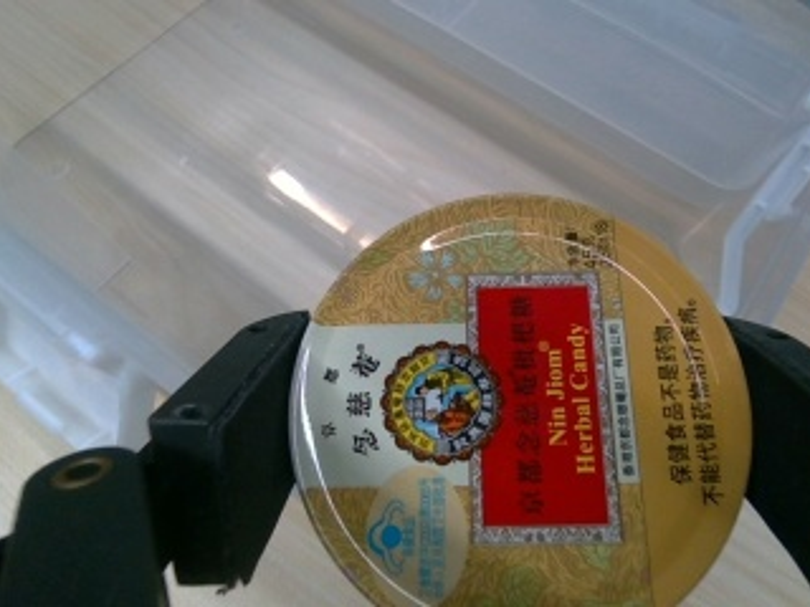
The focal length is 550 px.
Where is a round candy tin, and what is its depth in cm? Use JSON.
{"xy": [522, 423], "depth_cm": 7.6}
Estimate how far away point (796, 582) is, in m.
0.211
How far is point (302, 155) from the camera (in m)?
0.276
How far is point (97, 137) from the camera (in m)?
0.276
